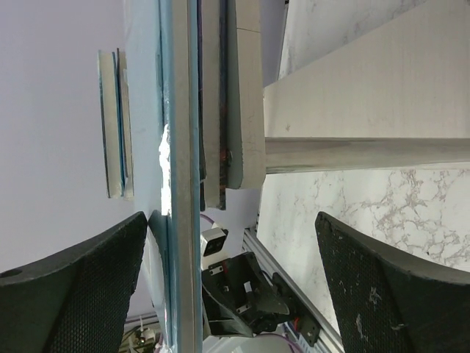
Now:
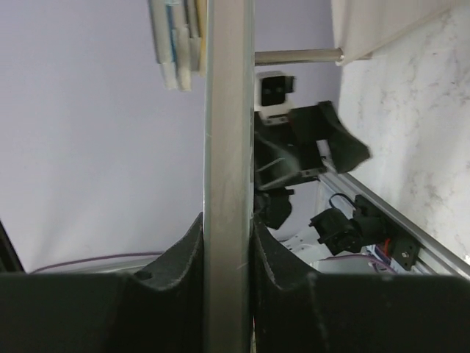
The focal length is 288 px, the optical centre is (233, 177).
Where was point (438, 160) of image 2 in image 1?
hidden
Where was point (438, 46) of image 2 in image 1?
[332, 180]
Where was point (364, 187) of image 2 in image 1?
[280, 266]
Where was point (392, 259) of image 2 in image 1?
[300, 334]
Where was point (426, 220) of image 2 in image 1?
[324, 307]
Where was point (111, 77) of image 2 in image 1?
[46, 158]
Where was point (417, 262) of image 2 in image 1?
[318, 340]
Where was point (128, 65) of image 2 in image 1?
[67, 147]
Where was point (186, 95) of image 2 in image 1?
hidden
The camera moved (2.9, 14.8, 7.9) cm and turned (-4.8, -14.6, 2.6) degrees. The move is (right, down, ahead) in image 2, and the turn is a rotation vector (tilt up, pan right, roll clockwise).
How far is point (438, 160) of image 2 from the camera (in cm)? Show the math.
Same point in image 1: hidden, so can't triangulate
Depth ≈ 46.1 cm
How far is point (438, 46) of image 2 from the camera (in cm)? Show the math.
Same point in image 1: (332, 180)
Lens distortion: small
With the camera's turn undone = (332, 180) rotated by (4.8, 14.6, -2.6) degrees = (424, 148)
Shift in y = 148 - 46 = 102 px
Pixels from centre = 148 - 177 = -29 px
Depth = (focal length × move down - pixels from centre × move ahead) / shift = (288 × 14.8 - (-29) × 7.9) / 102 = (4262.4 - (-229.1)) / 102 = 4491.5 / 102 = 44.0 cm
